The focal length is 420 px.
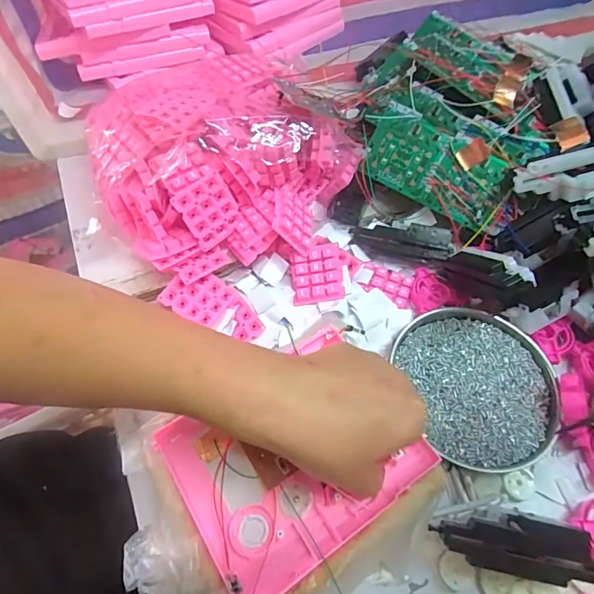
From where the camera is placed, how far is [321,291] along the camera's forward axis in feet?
1.333

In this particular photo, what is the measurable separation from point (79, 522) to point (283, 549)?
0.681 feet

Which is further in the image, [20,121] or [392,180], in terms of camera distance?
[20,121]

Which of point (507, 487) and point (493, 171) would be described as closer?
point (507, 487)

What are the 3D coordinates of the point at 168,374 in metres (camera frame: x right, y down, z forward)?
(-0.064, 0.039, 0.212)

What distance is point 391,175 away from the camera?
0.437m

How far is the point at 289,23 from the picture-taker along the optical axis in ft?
1.865

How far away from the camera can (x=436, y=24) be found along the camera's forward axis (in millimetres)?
490

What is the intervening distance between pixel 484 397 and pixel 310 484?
0.164m

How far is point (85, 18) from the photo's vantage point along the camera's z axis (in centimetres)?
48.3

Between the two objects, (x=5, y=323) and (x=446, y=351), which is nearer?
(x=5, y=323)

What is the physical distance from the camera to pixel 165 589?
0.266 metres

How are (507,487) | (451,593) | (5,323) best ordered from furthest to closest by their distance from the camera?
(507,487)
(451,593)
(5,323)

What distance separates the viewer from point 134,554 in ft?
0.928

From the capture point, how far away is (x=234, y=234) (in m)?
0.417

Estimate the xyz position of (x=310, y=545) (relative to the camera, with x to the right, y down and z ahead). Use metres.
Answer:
(0.009, 0.166, 0.282)

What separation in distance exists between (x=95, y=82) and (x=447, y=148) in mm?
460

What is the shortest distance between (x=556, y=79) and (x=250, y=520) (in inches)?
19.29

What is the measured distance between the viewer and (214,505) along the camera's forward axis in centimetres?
29.3

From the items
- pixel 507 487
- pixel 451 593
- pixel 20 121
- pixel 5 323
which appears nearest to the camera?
pixel 5 323

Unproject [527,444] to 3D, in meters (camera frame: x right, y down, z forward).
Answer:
(0.178, 0.114, 0.326)

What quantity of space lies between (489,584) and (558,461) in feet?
0.360

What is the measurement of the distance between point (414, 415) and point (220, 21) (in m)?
0.566
